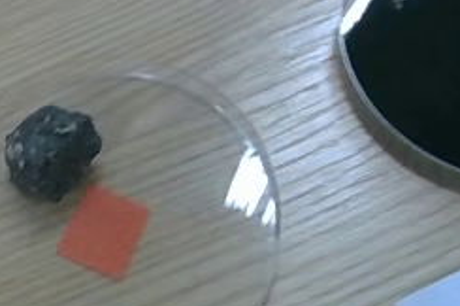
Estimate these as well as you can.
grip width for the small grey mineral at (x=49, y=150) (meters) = 0.026
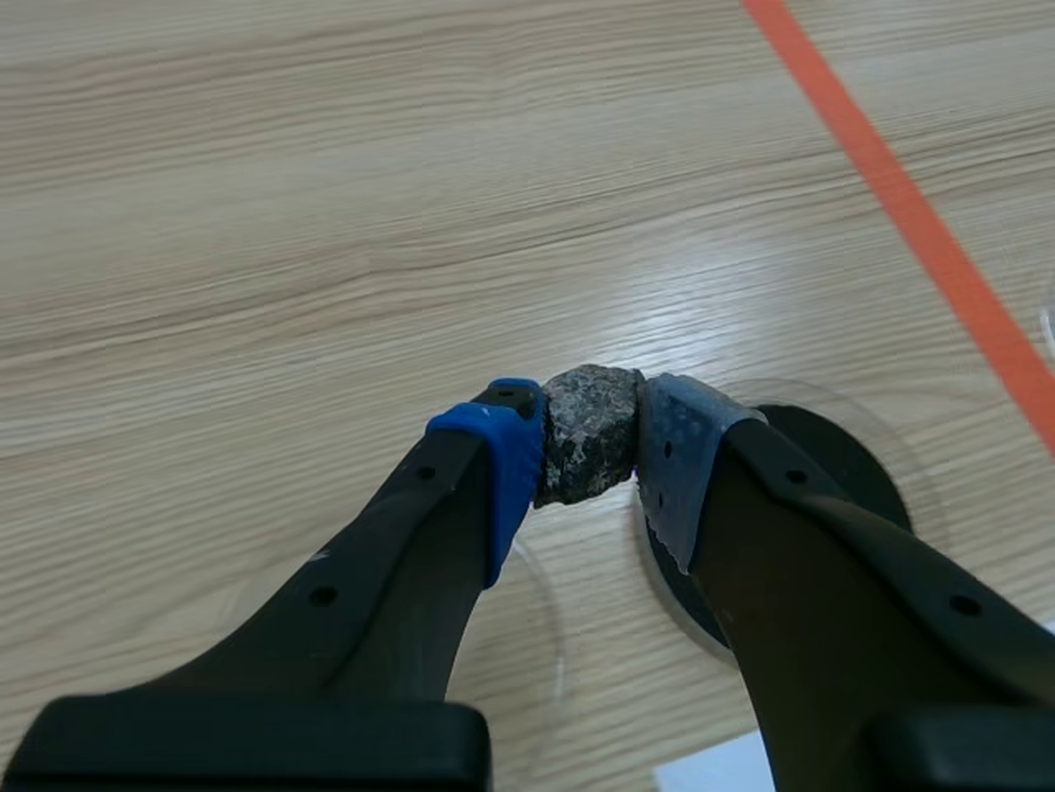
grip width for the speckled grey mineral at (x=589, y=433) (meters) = 0.019
